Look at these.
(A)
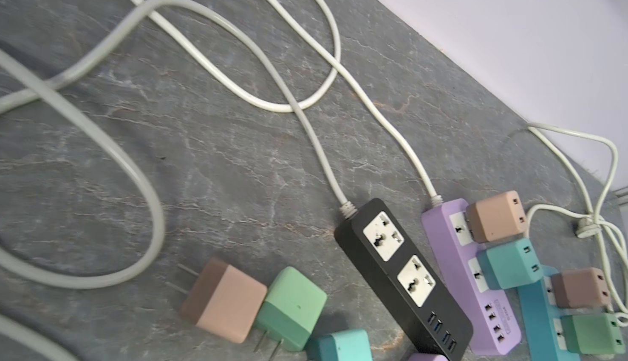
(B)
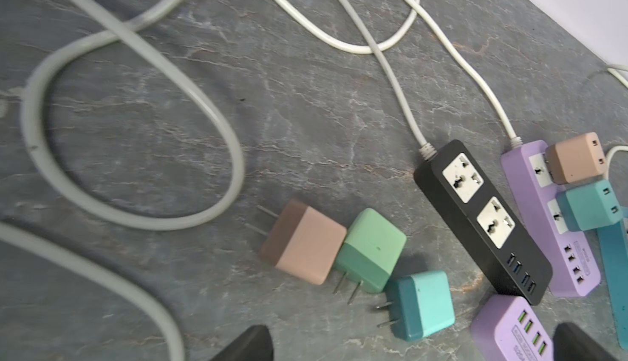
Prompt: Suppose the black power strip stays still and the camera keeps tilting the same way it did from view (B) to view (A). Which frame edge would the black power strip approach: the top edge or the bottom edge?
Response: the bottom edge

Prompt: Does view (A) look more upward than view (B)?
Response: yes

